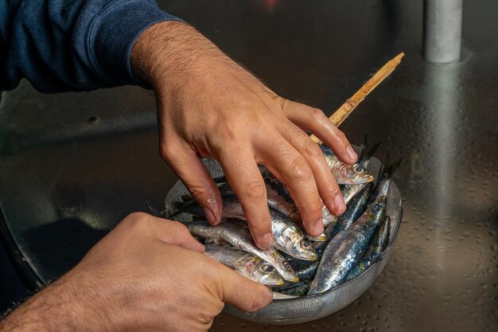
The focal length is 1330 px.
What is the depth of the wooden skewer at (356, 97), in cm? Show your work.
Opposite edges: (314, 141), (404, 53)
True size ≈ 9.3 cm
Size in the image = √((404 - 314)² + (141 - 53)²) = 126 px
Depth = focal length · true size / size in the image = 1330 · 9.3 / 126 = 98.2 cm
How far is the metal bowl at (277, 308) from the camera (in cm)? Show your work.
Opposite edges: (163, 210), (394, 242)
True size ≈ 15.2 cm
Size in the image = √((394 - 163)² + (242 - 210)²) = 233 px
Depth = focal length · true size / size in the image = 1330 · 15.2 / 233 = 86.8 cm
